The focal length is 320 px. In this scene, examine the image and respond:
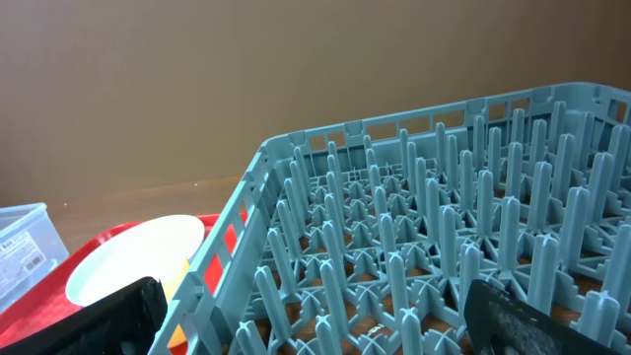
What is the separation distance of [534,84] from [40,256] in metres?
0.85

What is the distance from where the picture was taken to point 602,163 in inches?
12.17

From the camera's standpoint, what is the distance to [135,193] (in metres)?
0.72

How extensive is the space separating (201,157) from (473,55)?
556mm

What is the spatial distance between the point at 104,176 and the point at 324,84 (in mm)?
549

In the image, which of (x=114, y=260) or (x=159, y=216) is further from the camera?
(x=159, y=216)

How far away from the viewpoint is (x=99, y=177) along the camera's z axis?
0.73 meters

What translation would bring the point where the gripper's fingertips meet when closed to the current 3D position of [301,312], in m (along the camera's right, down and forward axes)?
(-0.010, 0.092, 0.204)

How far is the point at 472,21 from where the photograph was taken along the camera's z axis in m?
0.52

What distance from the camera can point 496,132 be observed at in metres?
0.43

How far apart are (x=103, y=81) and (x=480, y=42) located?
2.332ft

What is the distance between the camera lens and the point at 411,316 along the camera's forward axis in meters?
0.22

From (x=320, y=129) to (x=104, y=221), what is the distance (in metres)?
0.47

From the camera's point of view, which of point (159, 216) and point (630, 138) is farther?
point (159, 216)

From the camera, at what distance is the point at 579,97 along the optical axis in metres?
0.45

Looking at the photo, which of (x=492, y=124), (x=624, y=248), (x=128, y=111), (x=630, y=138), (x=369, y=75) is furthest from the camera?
(x=128, y=111)

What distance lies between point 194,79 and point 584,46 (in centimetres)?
68.0

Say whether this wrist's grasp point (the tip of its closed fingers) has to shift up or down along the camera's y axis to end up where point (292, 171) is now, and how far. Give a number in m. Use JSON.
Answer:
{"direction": "up", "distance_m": 0.042}

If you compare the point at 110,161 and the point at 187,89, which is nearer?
the point at 187,89

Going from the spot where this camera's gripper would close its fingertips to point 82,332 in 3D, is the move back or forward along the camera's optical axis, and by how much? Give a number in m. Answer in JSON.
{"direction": "back", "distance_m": 0.032}

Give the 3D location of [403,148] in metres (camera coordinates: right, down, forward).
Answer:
(0.139, -0.043, 0.489)

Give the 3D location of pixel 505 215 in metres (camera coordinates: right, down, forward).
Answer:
(0.174, 0.035, 0.287)

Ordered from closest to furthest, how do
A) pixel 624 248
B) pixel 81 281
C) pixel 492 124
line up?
pixel 624 248 → pixel 81 281 → pixel 492 124

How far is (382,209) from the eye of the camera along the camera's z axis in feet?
1.27

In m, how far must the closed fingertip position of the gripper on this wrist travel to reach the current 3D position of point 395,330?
0.22

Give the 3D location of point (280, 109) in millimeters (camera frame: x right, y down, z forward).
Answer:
(-62, -128, 619)

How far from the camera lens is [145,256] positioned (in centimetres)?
46.8
